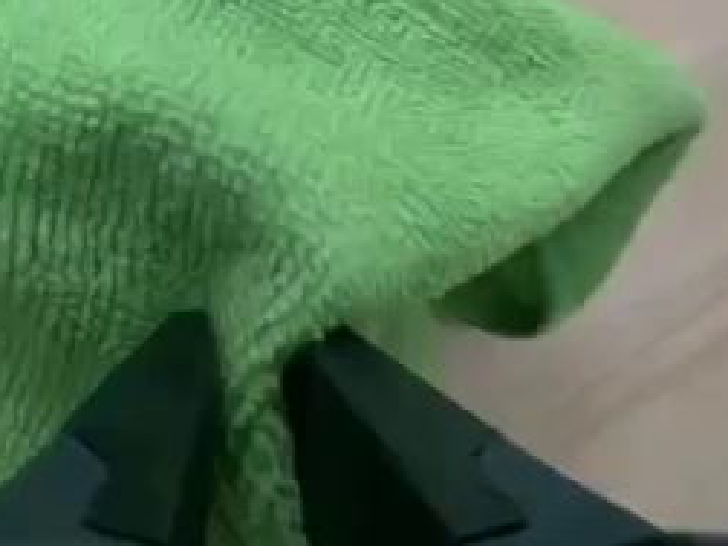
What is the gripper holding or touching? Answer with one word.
Towel
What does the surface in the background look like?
It is a smooth, pale pinkish-beige surface with faint streaks, a bit like light wood.
From this vantage point, how far off is the green towel at x=241, y=290 in centimeters? Format: JSON
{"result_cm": 10.4}
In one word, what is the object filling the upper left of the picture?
Towel
What's the distance to the surface at x=91, y=515 from the camera position in centimeters? Format: JSON
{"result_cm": 6.1}
